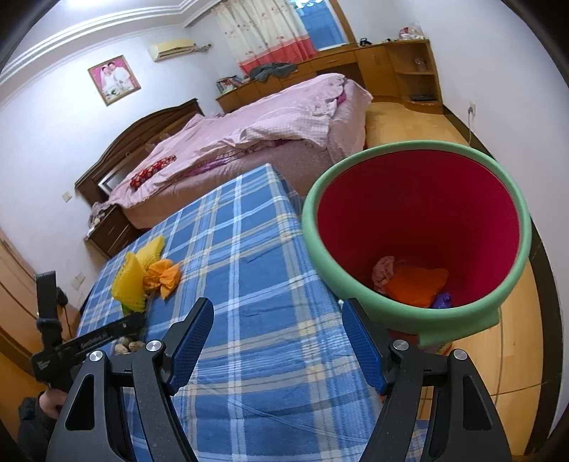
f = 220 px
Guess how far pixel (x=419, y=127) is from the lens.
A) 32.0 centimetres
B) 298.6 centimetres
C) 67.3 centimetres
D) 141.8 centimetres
D) 141.8 centimetres
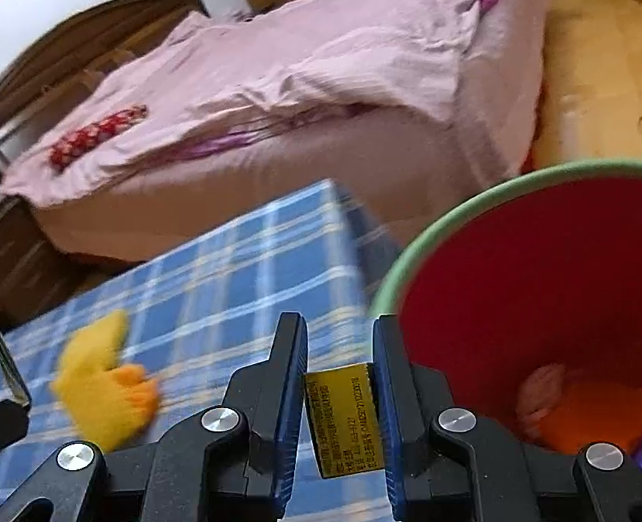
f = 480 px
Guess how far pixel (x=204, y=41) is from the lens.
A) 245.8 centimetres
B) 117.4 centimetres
A) 245.8 centimetres
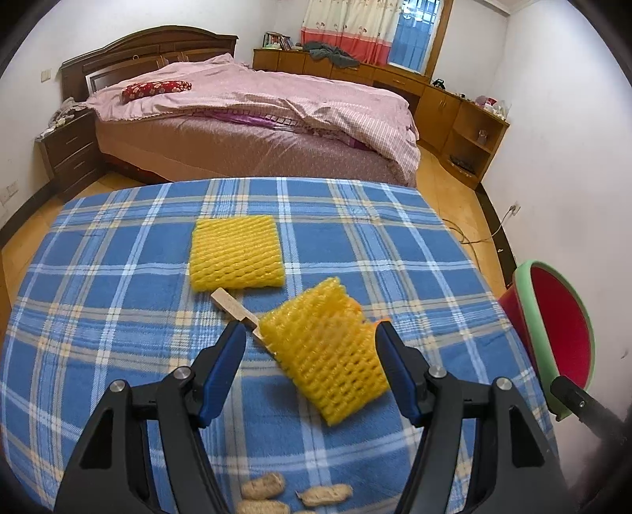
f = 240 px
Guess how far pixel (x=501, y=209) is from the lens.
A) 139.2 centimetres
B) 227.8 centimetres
A) 139.2 centimetres
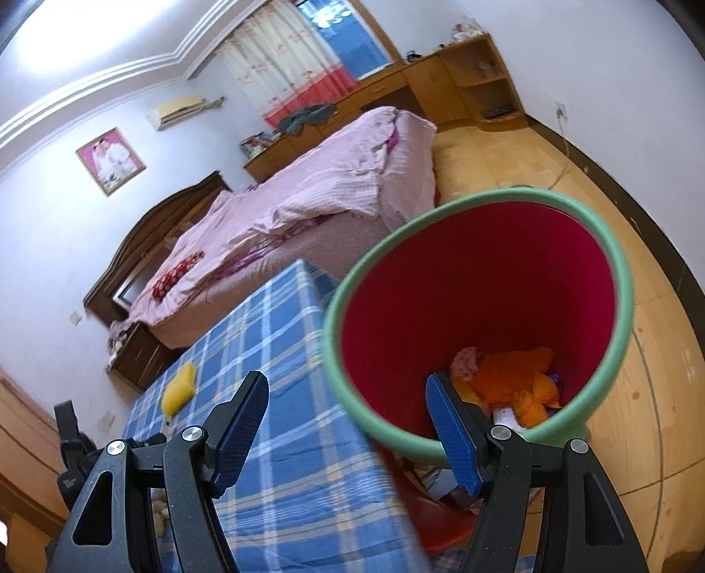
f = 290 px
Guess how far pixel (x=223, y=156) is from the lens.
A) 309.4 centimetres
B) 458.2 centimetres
A) 309.4 centimetres
